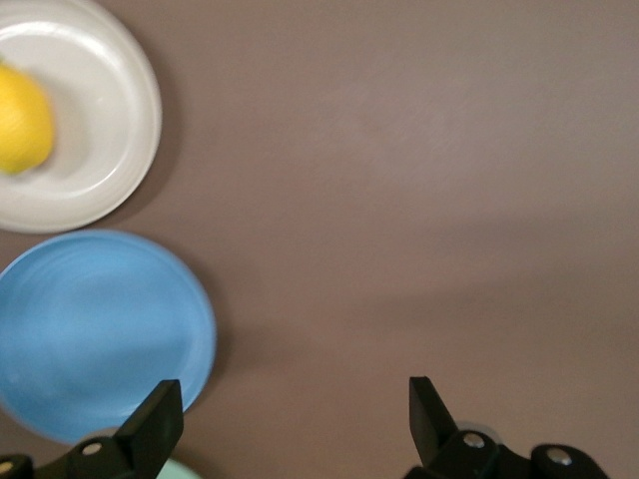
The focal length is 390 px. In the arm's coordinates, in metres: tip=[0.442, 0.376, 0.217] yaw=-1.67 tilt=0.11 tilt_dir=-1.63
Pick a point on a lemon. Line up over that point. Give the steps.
Lemon: pixel (25, 110)
Spot straight below the gripper: (285, 277)
Gap right in the image ≈ -0.199 m
Gap up in the image ≈ 0.147 m
Image right, in the arm's axes = (cos(yaw), sin(yaw)) = (cos(-1.67), sin(-1.67)) = (-0.099, -0.995)
Image up, in the arm's axes = (-sin(yaw), cos(yaw)) = (0.995, -0.099)
Move = gap right × image right + gap up × image up = -0.199 × (-0.099, -0.995) + 0.147 × (0.995, -0.099) = (0.166, 0.183) m
Goal = tip + move = (0.442, 0.376) + (0.166, 0.183) = (0.608, 0.559) m
Distance to move = √(0.166² + 0.183²) = 0.247 m
Lined up before the move (within 0.02 m)? 0.247 ≥ 0.02, so no
